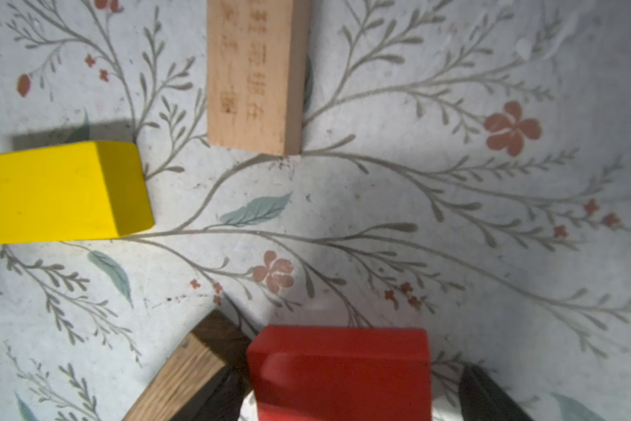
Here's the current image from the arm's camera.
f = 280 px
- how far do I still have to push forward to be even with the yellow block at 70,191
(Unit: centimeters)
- about 2.3 cm
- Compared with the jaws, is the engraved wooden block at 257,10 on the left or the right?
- left
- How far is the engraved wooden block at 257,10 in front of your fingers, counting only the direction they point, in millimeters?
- about 24 mm
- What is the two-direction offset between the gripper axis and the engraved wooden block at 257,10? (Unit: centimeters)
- left 2.6 cm; up 10.1 cm
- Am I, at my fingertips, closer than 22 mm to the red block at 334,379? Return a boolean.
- true
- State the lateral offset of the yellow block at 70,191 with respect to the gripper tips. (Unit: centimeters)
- left 9.5 cm
